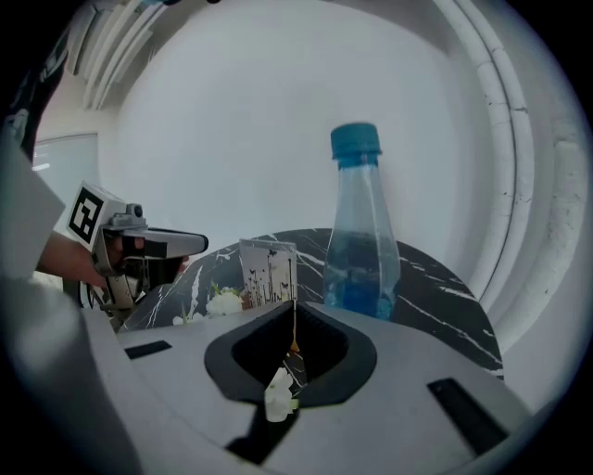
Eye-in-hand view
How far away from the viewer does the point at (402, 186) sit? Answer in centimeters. About 43.5 cm.
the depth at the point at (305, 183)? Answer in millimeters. It's roughly 542 mm from the lens.
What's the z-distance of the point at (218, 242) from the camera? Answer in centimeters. Depth: 77.3 cm.
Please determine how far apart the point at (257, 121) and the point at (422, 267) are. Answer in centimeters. Around 75.0 cm.
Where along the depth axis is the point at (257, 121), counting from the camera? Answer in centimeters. Its depth is about 48.7 cm.
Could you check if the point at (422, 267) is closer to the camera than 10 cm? no
